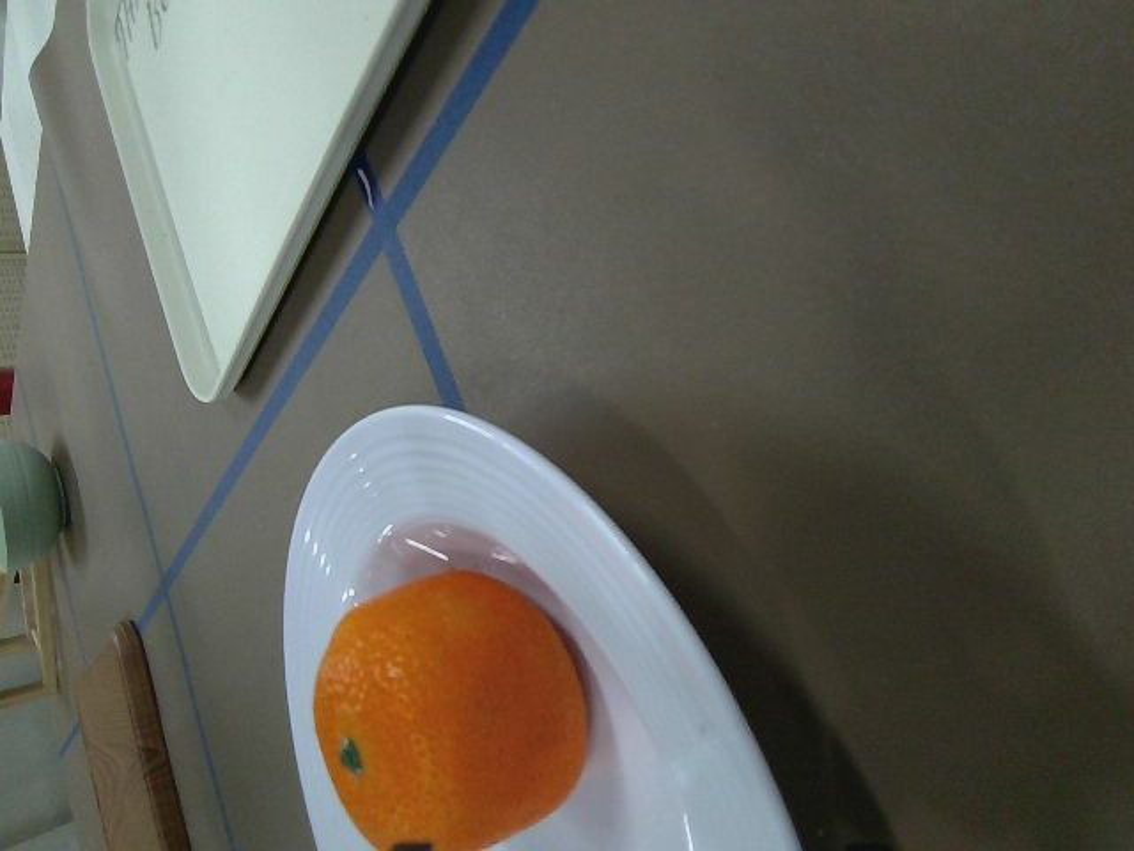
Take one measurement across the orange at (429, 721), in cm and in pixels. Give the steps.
Actual size ≈ 6.3 cm
Endpoints: (326, 760), (575, 667)
Size in the image = √((575 − 326)² + (760 − 667)²) = 266 px
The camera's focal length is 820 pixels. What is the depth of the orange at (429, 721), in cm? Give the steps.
Distance from the camera = focal length × actual size / size in the image = 820 × 6.3 / 266 = 19.4 cm
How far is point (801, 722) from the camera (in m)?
0.169
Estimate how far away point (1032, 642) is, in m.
0.132
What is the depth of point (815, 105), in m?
0.148
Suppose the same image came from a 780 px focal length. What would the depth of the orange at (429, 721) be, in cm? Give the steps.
Distance from the camera = focal length × actual size / size in the image = 780 × 6.3 / 266 = 18.5 cm
